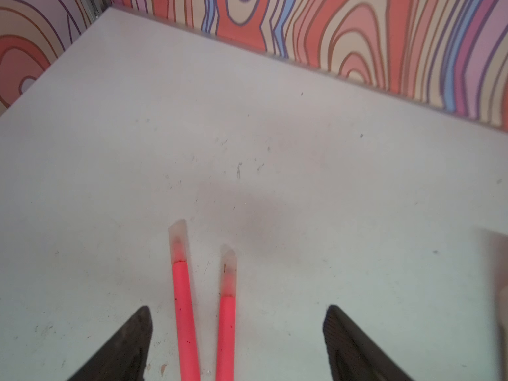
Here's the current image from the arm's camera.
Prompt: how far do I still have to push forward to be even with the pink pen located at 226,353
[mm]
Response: Estimated 51 mm.

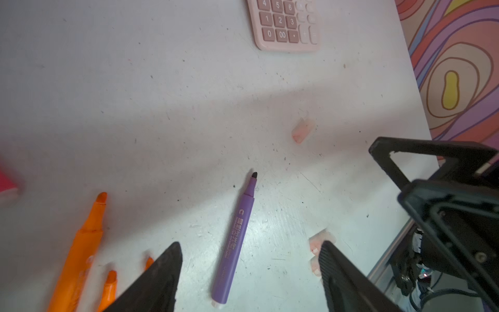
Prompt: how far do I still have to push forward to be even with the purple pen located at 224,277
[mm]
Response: Estimated 36 mm.

